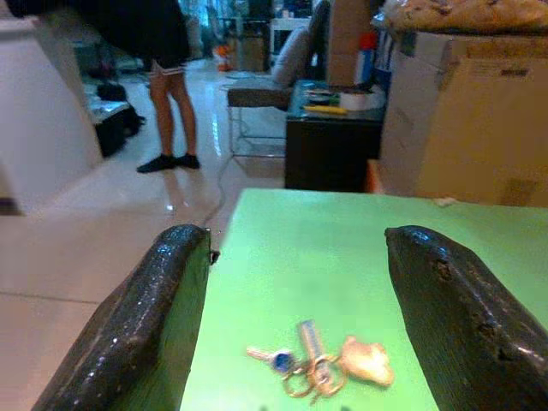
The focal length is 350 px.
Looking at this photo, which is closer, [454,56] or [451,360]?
[451,360]

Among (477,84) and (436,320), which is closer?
(436,320)

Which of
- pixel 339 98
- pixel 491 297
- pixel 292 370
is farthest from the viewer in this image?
pixel 339 98

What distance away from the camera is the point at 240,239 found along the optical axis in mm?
466

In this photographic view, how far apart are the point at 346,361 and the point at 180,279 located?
0.255 meters

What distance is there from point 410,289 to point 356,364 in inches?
8.75

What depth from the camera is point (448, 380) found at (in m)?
0.071

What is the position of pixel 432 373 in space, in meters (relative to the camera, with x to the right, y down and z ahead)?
(0.035, 0.038, 0.078)

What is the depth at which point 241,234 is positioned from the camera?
1.562 ft

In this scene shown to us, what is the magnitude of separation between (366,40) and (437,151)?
746 mm

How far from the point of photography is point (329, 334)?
12.78 inches

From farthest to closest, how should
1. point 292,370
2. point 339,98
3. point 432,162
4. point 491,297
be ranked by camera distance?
point 339,98 > point 432,162 > point 292,370 > point 491,297

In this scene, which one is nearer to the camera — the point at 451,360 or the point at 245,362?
the point at 451,360

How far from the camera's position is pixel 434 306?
7.5 centimetres

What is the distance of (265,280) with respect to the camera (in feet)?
1.291

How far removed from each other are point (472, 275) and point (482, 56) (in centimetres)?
52.4

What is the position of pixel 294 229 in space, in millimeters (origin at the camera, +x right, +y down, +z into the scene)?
(26, 33, 489)

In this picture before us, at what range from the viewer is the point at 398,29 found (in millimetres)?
701

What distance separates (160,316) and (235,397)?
0.801ft

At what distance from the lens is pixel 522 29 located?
507 millimetres

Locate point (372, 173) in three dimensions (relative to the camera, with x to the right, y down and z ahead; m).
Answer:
(0.245, -0.083, 0.884)

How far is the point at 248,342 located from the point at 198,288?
0.826 ft

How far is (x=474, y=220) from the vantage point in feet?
1.725
